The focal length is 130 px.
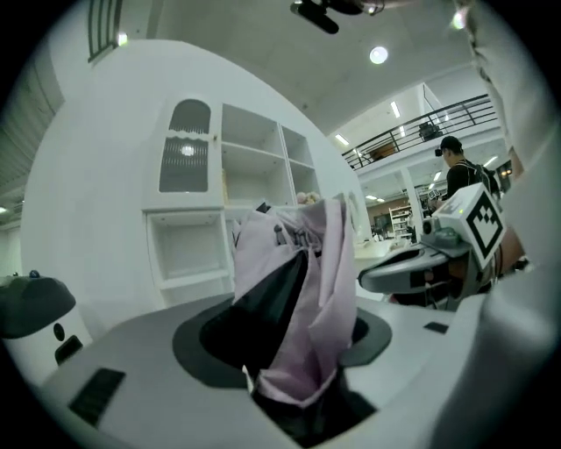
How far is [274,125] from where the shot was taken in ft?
2.601

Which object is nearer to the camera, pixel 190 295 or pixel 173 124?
pixel 173 124

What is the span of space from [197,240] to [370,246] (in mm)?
1885

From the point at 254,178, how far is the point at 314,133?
4.244 ft

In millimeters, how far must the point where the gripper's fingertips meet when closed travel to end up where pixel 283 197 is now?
715

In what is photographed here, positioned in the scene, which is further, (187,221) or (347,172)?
(347,172)

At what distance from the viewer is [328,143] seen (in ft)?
5.730

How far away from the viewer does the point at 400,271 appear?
0.348 ft

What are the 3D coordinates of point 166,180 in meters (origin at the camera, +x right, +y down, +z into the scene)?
(-0.400, -0.161, 0.367)

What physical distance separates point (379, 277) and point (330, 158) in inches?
74.87

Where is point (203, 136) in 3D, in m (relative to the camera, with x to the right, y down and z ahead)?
(-0.333, -0.388, 0.461)

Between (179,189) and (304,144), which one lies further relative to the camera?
(304,144)

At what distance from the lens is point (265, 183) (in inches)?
35.91

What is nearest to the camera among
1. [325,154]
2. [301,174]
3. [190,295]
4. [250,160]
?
[190,295]

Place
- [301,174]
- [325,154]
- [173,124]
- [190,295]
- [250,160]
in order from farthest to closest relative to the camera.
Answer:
[325,154]
[301,174]
[250,160]
[190,295]
[173,124]

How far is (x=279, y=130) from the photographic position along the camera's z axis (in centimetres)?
77.6

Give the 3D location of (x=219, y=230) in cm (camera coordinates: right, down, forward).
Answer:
(-25.4, 1.9, 52.0)

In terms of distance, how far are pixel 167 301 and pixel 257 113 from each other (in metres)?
1.072

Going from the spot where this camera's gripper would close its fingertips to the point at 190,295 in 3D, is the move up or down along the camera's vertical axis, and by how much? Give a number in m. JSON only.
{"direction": "down", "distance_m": 0.292}

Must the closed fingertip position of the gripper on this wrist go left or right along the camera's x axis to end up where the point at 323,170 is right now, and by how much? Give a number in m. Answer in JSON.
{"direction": "right", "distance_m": 0.477}

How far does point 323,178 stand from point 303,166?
2.108 feet

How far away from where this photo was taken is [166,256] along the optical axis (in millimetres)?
504

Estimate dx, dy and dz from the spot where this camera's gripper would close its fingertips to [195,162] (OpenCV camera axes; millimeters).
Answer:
(-341, -299, 324)

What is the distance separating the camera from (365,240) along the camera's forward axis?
1.641 meters

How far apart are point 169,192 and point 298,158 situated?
939mm

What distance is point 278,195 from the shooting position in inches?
32.59

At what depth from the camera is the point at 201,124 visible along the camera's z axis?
0.458 m
